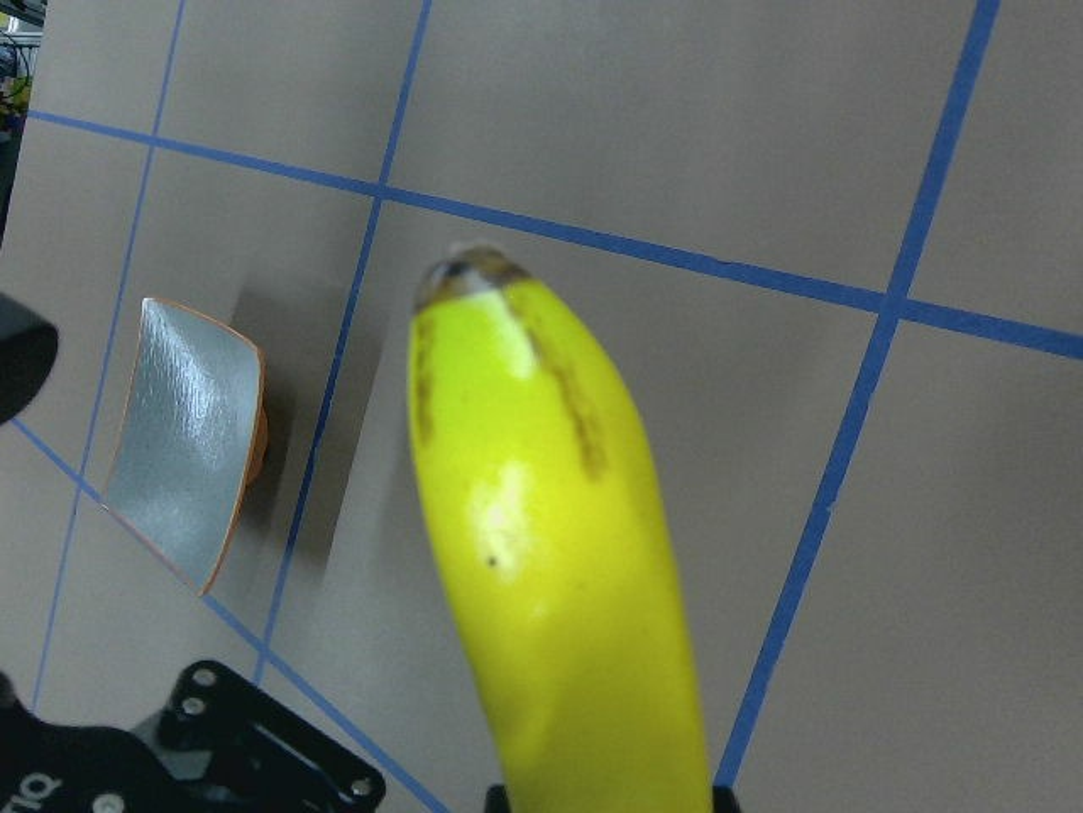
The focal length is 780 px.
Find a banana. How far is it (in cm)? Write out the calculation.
Location: (544, 508)
Opposite edges: (436, 564), (664, 513)
Apparent size = √((664 − 436)² + (564 − 513)²) = 234 px
True size ≈ 4.1 cm
Depth = focal length × true size ÷ apparent size = 780 × 4.1 ÷ 234 = 13.7 cm
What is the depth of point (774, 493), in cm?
41.0
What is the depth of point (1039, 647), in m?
0.334
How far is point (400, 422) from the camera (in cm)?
59.0
